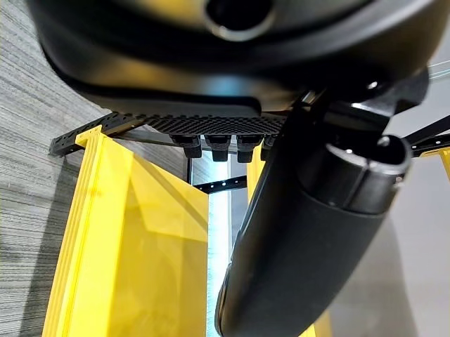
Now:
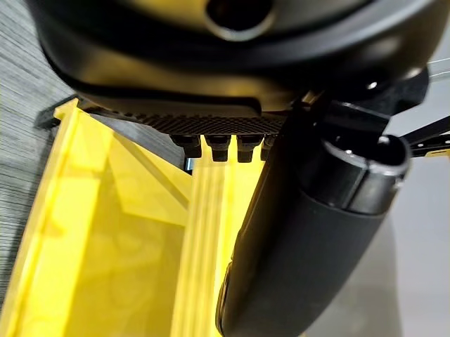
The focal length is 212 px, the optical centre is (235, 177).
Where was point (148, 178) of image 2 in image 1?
[165, 196]
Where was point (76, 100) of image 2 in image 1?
[100, 126]
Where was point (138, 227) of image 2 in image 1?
[160, 244]
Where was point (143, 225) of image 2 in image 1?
[165, 242]
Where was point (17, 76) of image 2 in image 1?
[32, 106]
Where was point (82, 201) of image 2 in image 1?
[111, 222]
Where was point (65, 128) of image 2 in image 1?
[90, 152]
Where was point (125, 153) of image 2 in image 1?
[143, 173]
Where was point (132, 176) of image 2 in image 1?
[151, 195]
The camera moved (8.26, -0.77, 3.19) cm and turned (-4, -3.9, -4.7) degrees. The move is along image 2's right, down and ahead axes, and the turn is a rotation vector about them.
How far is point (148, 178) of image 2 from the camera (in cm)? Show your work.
In image 1: (165, 196)
Lens distortion: small
Corrected for the turn = (165, 196) rotated by (4, 3.9, 4.7) degrees = (180, 176)
Shift in x = 180 - 148 = 32 px
Pixels from centre = 180 - 235 = -55 px
Depth = (focal length * move right - pixels from centre * move ahead) / shift = (212 * 8.26 - (-55) * 3.19) / 32 = (1751.12 - (-175.45)) / 32 = 1926.57 / 32 = 60.2 cm
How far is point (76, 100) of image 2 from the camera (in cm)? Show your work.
In image 1: (100, 126)
Lens distortion: small
Corrected for the turn = (100, 126) rotated by (4, 3.9, 4.7) degrees = (122, 102)
Shift in x = 122 - 76 = 46 px
Pixels from centre = 122 - 235 = -113 px
Depth = (focal length * move right - pixels from centre * move ahead) / shift = (212 * 8.26 - (-113) * 3.19) / 46 = (1751.12 - (-360.47)) / 46 = 2111.59 / 46 = 45.9 cm
